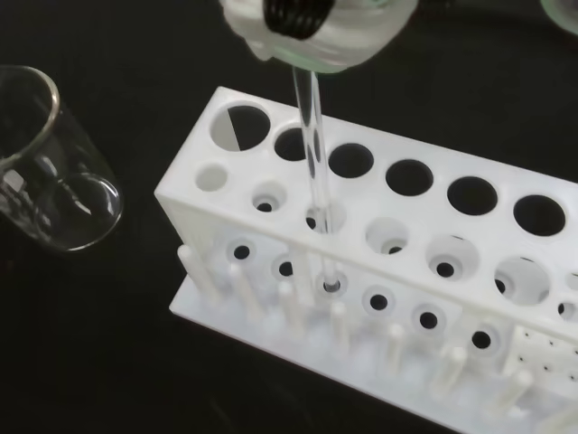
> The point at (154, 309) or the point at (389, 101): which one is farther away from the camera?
The point at (389, 101).
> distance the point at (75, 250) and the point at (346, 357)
7.4 in.
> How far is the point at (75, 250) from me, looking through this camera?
14.1 in.
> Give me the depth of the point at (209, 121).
11.2 in.
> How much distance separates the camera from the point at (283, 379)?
12.1 in.
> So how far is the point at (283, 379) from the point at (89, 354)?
4.5 in.
